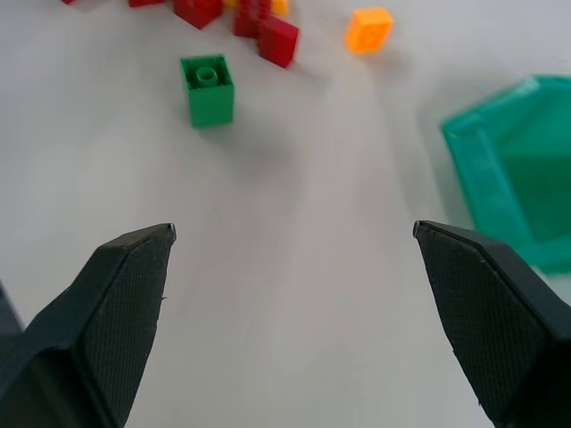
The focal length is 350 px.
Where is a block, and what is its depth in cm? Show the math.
Pixel: (206, 88)
Opposite edges: (204, 56), (215, 126)
Size in the image = √((215 − 204)² + (126 − 56)²) = 71 px
Actual size ≈ 4.8 cm
Distance = focal length × actual size ÷ size in the image = 350 × 4.8 ÷ 71 = 23.7 cm
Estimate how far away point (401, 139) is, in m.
0.285
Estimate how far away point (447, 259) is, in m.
0.086
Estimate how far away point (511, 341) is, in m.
0.063
